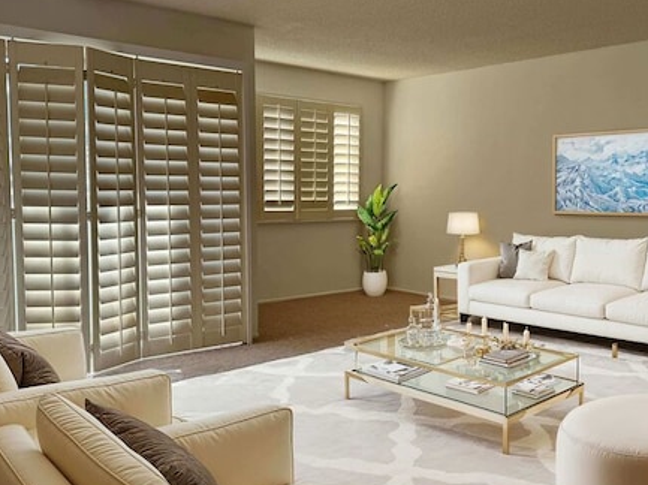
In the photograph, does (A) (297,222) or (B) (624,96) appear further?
(A) (297,222)

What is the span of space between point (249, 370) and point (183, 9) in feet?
8.92

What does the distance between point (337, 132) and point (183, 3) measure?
3470mm

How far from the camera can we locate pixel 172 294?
17.9ft

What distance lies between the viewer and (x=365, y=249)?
8590mm

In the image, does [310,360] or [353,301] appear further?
[353,301]

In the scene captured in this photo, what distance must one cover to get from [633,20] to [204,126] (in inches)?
135

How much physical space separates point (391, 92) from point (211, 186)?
3882 mm

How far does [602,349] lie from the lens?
5.57 m

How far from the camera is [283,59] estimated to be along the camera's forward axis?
7375 mm

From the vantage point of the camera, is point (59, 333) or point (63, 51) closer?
point (59, 333)

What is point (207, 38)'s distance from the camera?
5600 mm

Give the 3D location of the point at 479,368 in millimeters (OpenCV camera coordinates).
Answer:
(864, 702, 3849)

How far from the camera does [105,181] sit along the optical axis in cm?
493

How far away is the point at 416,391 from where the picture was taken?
3838 mm

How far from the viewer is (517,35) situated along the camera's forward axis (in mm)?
5995

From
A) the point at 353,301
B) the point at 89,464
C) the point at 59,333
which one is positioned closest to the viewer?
the point at 89,464

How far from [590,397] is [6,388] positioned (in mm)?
3342

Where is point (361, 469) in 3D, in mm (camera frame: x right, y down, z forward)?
(178, 1075, 3293)

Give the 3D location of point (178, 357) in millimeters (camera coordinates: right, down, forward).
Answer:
(-1122, 889, 5464)

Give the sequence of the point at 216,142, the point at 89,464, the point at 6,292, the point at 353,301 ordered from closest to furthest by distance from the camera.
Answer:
the point at 89,464 → the point at 6,292 → the point at 216,142 → the point at 353,301

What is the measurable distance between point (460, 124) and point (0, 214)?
16.4 ft

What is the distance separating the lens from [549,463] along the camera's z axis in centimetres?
332
